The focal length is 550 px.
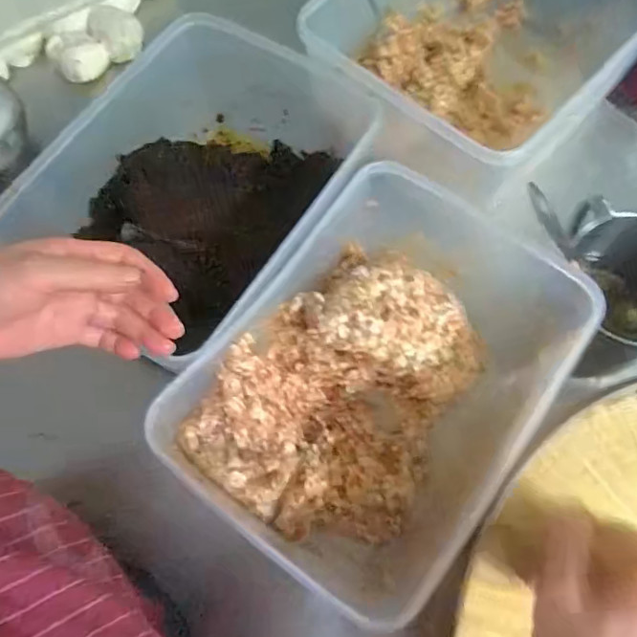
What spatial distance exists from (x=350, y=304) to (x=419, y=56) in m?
0.37

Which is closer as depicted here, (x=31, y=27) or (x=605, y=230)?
(x=605, y=230)

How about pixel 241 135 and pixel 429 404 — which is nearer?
pixel 429 404

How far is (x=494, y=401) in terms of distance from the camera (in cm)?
56.0

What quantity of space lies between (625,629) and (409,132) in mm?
509

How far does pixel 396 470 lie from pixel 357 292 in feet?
0.56

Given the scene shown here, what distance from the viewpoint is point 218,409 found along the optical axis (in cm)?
44.8

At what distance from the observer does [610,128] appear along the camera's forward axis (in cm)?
67.8

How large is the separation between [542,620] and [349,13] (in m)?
0.58

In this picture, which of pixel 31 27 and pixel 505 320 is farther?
pixel 31 27

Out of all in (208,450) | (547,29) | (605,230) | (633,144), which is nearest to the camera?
(208,450)

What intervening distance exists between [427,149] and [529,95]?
15.4cm

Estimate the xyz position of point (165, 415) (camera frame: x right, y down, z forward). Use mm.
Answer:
(-127, 82, 453)

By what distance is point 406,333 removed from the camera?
467 mm

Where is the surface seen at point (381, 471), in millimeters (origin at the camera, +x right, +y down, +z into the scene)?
(58, 142, 494)

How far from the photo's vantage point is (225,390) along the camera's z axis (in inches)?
17.55

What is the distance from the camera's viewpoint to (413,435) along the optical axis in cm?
52.1

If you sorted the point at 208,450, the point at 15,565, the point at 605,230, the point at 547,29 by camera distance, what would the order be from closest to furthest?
the point at 15,565, the point at 208,450, the point at 605,230, the point at 547,29

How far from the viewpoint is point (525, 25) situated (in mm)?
754

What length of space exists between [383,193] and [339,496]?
0.28 meters

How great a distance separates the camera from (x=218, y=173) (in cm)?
60.7

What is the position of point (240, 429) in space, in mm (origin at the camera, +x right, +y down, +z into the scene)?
(-63, 92, 439)

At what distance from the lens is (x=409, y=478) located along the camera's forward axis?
0.49 m
